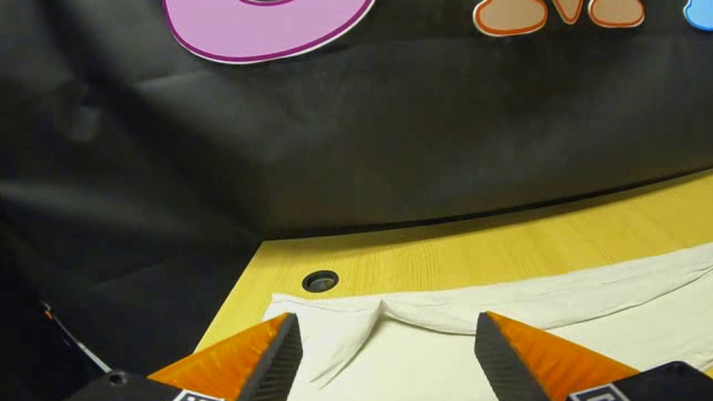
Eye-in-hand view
1. Which of pixel (263, 79) or the cream trousers near (568, 312) is the shorter distance from the camera? Answer in a sentence.
Between pixel (263, 79) and the cream trousers near (568, 312), the lens is nearest to the cream trousers near (568, 312).
2. Judging from the image, how far is the cream trousers near (568, 312) from the cuffs near (336, 329)? Reply in plain English.
Straight-line distance, the cream trousers near (568, 312) to the cuffs near (336, 329): 25.4 cm.
3. Depth check: is pixel (195, 388) in front of the cuffs near (336, 329) from the camera's point of view? (Y/N)
Y
4. How far into the scene is pixel (475, 196), counting from the camera? Answer in a sentence.
Along the camera's viewing axis, pixel (475, 196) is 51.1 cm out.
5. If I'm looking through this camera, how far away is pixel (533, 278)? Answer in a sentence.
Pixel (533, 278) lies at roughly 38.2 cm from the camera.
6. Where along the depth axis is pixel (289, 139), counting from the camera? Answer in a sentence.
Pixel (289, 139) sits 44.9 cm from the camera.
7. camera to pixel (498, 198) distance pls
Answer in a sentence.
The camera is separated from pixel (498, 198) by 51.4 cm.
